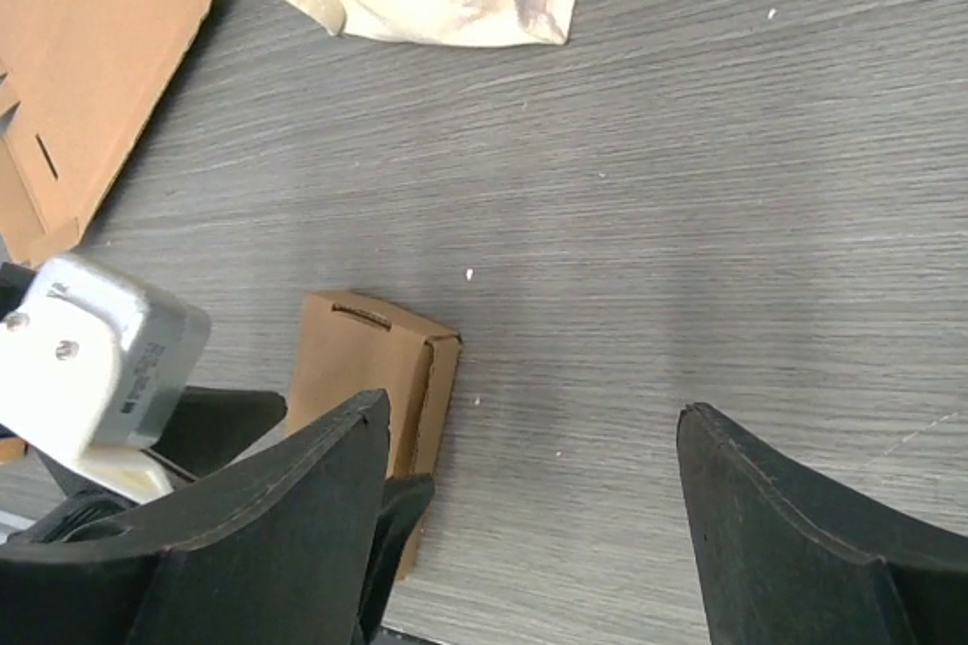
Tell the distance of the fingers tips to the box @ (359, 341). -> Approximately 21 cm.
